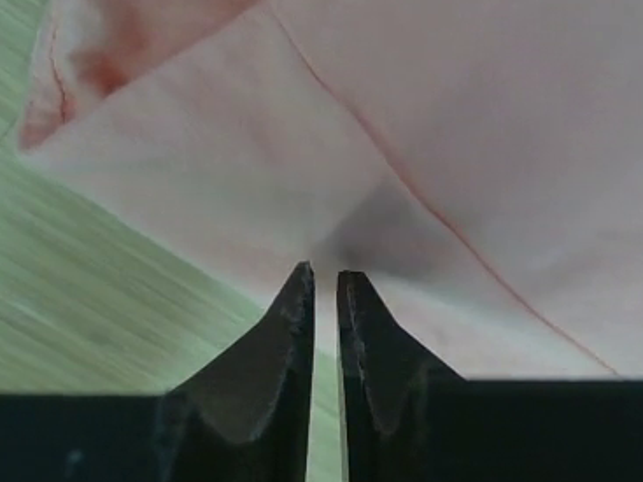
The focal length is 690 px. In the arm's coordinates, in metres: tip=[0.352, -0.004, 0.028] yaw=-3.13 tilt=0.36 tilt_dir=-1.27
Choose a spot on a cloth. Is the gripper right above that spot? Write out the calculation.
Cloth: pixel (537, 51)
Where the gripper would land: (335, 254)
Gap right in the picture ≈ 0.039 m
Gap up in the picture ≈ 0.051 m
Picture right, in the arm's axes = (cos(yaw), sin(yaw)) = (cos(-3.13), sin(-3.13)) = (-1.000, -0.012)
Picture up, in the arm's axes = (-sin(yaw), cos(yaw)) = (0.012, -1.000)
Move = gap right × picture right + gap up × picture up = 0.039 × (-1.000, -0.012) + 0.051 × (0.012, -1.000) = (-0.038, -0.051) m
Target = tip + move = (0.352, -0.004) + (-0.038, -0.051) = (0.314, -0.055) m
Length of the move = √((-0.038)² + (-0.051)²) = 0.064 m
Lined up (within 0.02 m)? 0.064 ≥ 0.02, so no
